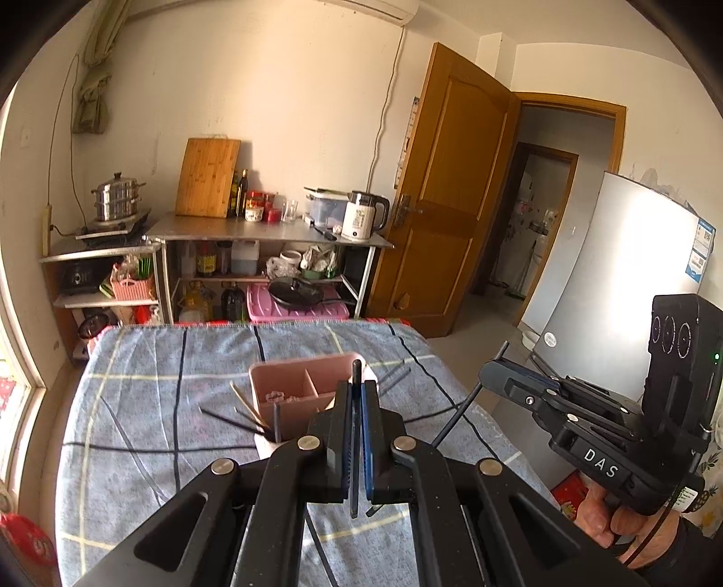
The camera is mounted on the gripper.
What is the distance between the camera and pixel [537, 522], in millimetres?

44 mm

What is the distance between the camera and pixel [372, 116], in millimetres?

1371 mm

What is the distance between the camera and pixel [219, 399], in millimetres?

399 mm

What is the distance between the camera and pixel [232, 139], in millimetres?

1164 mm

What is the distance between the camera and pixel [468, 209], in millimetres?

1577 mm

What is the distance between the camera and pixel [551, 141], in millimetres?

1954 mm

